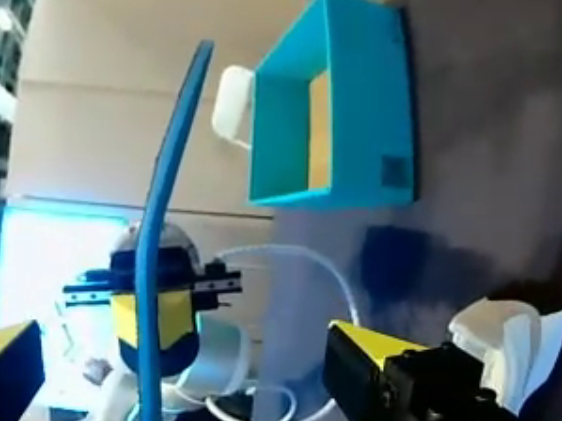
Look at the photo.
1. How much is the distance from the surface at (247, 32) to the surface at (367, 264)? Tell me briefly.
The distance is about 193.1 cm.
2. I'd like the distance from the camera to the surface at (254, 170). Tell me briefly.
Around 83.6 cm.
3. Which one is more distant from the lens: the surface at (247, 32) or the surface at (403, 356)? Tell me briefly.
The surface at (247, 32) lies farther out.
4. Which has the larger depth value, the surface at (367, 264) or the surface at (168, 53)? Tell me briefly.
The more distant is the surface at (168, 53).
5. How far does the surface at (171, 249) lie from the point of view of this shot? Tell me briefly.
About 30.6 cm.
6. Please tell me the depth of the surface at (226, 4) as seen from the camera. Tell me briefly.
The surface at (226, 4) sits about 212.5 cm away.
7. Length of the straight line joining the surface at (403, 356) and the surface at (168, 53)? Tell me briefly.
Looks like 222.7 cm.
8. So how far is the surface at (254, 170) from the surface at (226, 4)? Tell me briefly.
They're about 173.5 cm apart.
